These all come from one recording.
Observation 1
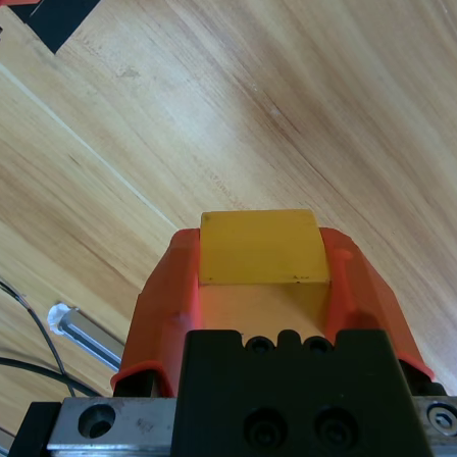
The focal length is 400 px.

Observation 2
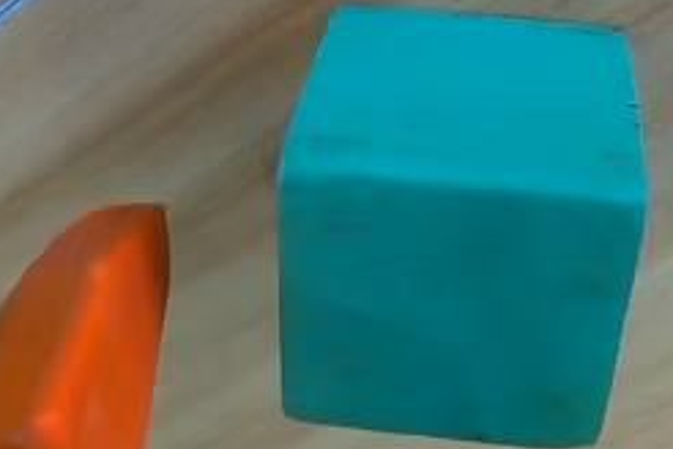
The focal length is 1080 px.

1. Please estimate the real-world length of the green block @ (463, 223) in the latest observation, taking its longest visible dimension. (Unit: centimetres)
Around 5.5 cm, longest side.
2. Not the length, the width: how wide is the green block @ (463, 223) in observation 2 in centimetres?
About 3.9 cm.
